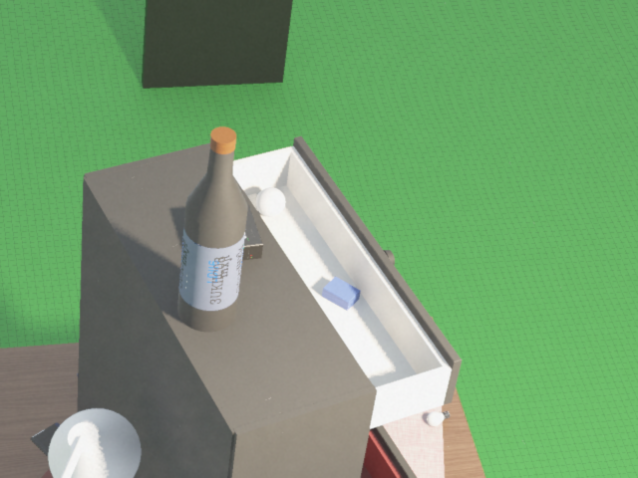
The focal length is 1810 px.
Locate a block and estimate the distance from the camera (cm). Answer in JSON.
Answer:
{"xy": [341, 293], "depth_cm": 250.7}

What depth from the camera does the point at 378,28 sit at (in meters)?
4.990

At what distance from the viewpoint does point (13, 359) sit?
9.600 ft

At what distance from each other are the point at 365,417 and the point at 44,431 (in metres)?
0.715

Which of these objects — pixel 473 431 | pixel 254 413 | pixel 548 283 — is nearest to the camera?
pixel 254 413

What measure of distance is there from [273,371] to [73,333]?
1840 millimetres

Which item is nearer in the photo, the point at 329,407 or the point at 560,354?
the point at 329,407

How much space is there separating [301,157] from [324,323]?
1.169ft

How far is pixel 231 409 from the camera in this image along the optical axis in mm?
2231

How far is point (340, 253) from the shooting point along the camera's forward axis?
256.7 centimetres

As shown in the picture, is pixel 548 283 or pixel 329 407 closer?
pixel 329 407

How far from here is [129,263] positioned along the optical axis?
2.412 m

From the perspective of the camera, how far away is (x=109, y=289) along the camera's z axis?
2525 mm

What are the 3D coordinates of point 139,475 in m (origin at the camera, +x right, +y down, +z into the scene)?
(-0.260, 0.342, 2.621)

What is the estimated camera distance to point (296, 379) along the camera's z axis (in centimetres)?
227.8

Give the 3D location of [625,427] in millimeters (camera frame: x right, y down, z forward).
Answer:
(682, 420, 4032)

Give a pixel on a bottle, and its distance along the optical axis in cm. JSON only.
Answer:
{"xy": [213, 241], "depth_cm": 220.8}

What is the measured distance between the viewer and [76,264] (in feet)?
13.815

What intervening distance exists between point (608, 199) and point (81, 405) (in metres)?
2.110
